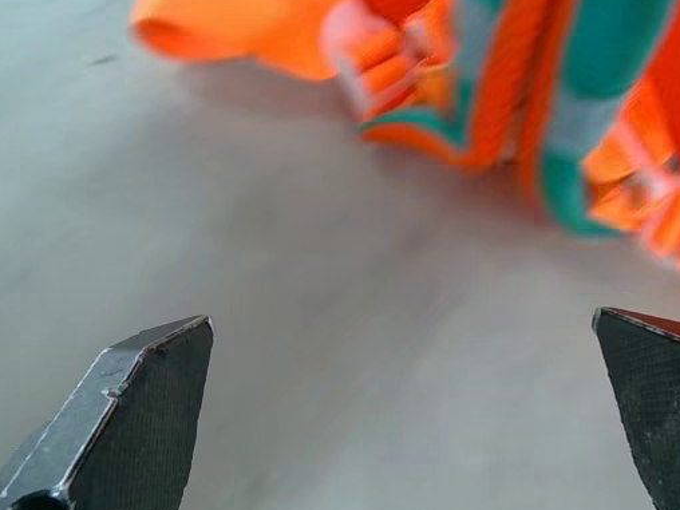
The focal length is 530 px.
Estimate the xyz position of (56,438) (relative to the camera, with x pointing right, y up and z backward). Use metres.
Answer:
(-0.033, -0.022, -0.062)

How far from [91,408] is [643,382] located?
82 millimetres

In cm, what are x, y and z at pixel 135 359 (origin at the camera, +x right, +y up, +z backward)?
(-2.8, -1.4, -7.3)

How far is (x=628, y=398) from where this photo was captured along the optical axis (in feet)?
0.291

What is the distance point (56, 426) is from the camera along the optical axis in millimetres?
63

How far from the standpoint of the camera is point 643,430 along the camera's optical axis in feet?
0.274

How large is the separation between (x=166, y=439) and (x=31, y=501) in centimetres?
2.4

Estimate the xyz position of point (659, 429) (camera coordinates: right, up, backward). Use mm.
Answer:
(50, -27, -79)

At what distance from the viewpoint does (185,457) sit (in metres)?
0.086

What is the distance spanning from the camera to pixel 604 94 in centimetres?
13.5

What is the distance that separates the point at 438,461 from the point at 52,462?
10.3 cm

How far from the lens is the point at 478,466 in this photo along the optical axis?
0.136 meters

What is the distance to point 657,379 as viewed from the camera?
3.14 inches

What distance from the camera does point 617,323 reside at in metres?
0.093

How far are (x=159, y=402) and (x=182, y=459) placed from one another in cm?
1.4

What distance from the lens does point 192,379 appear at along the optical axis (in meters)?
0.091
